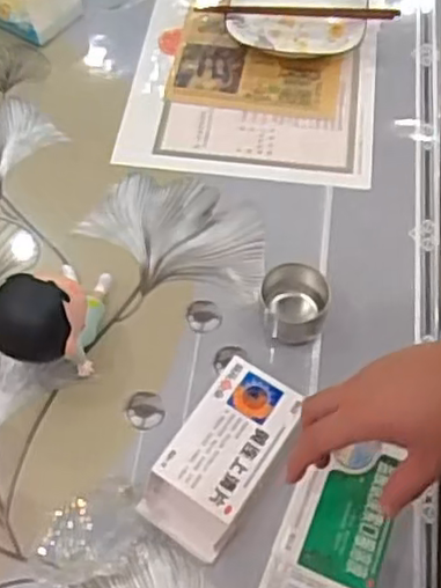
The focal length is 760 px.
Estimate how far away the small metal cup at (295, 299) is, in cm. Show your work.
Endpoints: (295, 262), (295, 346)
Real size ≈ 8.1 cm
Apparent size = 346 - 262 = 84 px
Distance from the camera = focal length · real size / apparent size = 760 · 8.1 / 84 = 73.3 cm
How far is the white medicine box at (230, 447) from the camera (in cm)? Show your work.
Endpoints: (268, 375), (169, 538)
Real size ≈ 16.8 cm
Apparent size = √((268 - 169)² + (538 - 375)²) = 191 px
Distance from the camera = focal length · real size / apparent size = 760 · 16.8 / 191 = 66.8 cm
